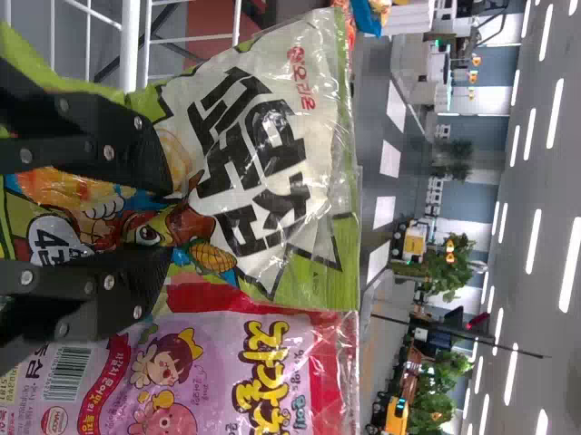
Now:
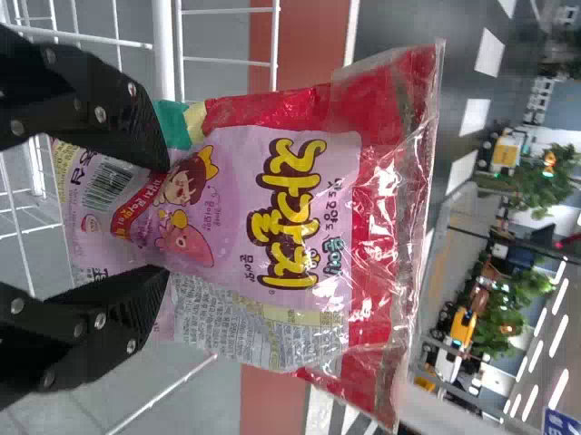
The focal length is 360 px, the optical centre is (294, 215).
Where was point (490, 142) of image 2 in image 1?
[400, 233]
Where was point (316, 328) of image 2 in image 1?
out of view
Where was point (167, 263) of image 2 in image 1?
out of view
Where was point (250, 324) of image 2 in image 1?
out of view
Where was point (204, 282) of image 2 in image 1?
out of view
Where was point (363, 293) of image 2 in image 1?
out of view
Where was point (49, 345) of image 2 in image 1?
on the gripper
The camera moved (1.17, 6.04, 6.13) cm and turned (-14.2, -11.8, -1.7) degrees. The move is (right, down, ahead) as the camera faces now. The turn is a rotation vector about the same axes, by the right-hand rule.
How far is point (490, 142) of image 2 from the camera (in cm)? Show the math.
Match in image 1: (400, 233)
Lens distortion: small
Without the rotation = (400, 233) rotated by (14.2, 11.8, 1.7) degrees = (491, 145)
Disparity in y = 145 - 142 = 3 px, too small to triangulate
Estimated depth ≈ 679.0 cm
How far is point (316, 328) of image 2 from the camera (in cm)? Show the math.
Match in image 1: out of view, so can't triangulate
Estimated depth ≈ 16.5 cm
